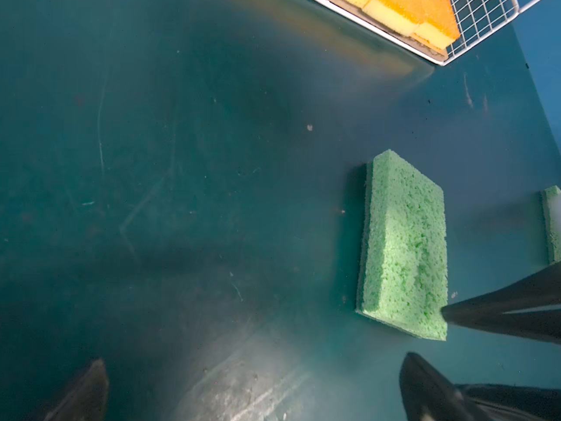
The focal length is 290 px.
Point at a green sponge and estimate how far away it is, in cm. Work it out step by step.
Pixel: (402, 279)
Endpoints: (400, 328), (413, 167)
Size in pixels = sqrt((413 - 400)**2 + (328 - 167)**2) = 162 px
Real size ~ 11.1 cm
Distance from the camera = focal length * real size / size in pixels = 290 * 11.1 / 162 = 19.9 cm
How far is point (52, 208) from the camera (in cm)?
12.5
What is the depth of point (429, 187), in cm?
23.2
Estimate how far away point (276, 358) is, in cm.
15.7
